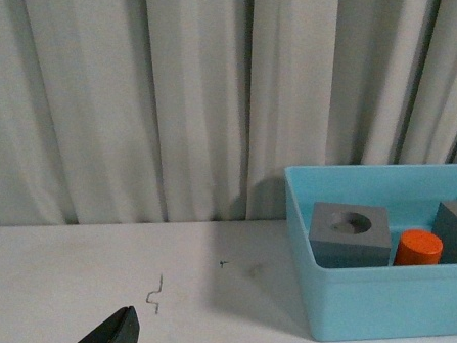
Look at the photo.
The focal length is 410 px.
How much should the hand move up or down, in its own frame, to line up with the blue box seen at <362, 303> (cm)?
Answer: Down: 19.1 centimetres.
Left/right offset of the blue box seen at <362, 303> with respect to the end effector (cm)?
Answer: Right: 9.1 centimetres.
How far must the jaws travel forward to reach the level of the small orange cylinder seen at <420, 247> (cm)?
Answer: 29.1 centimetres.
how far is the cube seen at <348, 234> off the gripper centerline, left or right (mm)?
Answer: Right: 90 millimetres.
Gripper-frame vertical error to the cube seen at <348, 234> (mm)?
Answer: Down: 165 millimetres.
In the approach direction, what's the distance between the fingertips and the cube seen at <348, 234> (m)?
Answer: 0.307 metres.
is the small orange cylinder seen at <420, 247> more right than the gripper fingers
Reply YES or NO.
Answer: YES.
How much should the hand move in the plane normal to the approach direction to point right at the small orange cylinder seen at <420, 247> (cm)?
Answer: Right: 16.7 centimetres, down: 17.1 centimetres.
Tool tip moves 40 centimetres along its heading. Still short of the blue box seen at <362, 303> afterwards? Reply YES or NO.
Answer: NO.
